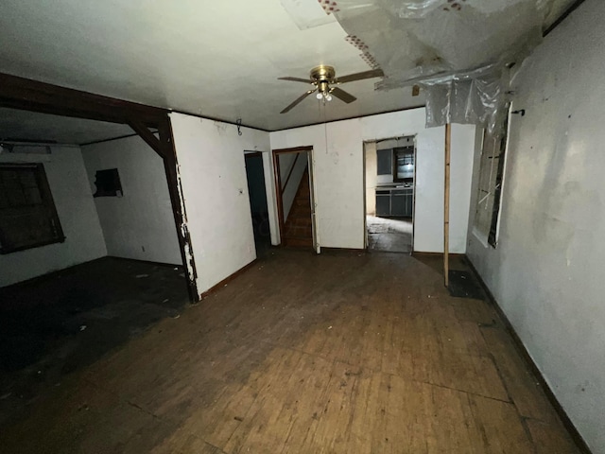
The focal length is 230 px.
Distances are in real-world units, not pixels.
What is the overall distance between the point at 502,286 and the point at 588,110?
165cm

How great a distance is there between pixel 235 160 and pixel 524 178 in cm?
349

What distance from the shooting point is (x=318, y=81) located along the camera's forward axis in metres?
1.90

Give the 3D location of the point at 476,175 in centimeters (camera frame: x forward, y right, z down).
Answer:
(322, 248, -73)

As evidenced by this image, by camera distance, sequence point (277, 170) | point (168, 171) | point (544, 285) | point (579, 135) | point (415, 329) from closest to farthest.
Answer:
1. point (579, 135)
2. point (544, 285)
3. point (415, 329)
4. point (168, 171)
5. point (277, 170)

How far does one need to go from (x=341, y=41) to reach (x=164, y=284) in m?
3.90

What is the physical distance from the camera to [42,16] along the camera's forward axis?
110cm

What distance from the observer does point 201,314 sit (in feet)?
8.98

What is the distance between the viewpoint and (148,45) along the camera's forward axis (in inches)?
55.5

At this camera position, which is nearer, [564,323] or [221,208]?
[564,323]

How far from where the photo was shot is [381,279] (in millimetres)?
3254

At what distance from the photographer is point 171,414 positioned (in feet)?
5.16

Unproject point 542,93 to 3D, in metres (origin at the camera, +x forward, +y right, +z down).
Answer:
(1.66, 1.76, -0.98)

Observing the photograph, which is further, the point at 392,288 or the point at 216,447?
the point at 392,288

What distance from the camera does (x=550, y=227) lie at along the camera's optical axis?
152 centimetres

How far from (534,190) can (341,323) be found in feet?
6.51

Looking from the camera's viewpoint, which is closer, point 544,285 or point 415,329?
point 544,285

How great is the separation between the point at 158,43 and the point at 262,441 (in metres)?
2.51

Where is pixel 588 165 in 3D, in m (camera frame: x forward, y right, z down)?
(1.23, 1.55, -0.33)

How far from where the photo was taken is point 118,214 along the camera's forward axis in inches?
182

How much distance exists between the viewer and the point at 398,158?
6980mm

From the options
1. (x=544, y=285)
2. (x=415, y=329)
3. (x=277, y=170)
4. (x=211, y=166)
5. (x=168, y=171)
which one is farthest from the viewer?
(x=277, y=170)

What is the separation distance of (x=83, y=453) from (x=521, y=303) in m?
3.27
